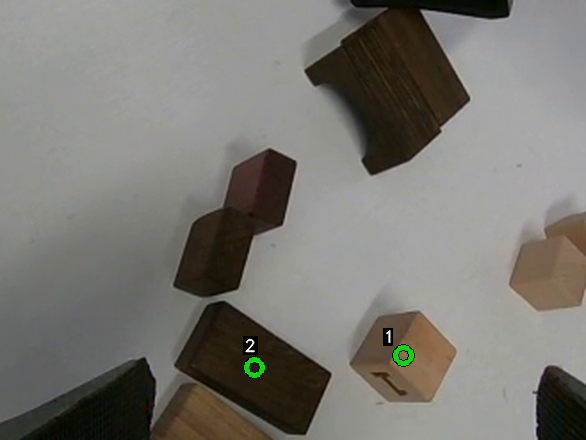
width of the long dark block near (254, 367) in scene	3.1 centimeters.
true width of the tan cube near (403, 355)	4.2 centimeters.
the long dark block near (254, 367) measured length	6.0 centimeters.
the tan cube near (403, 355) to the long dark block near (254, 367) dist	6.7 centimeters.
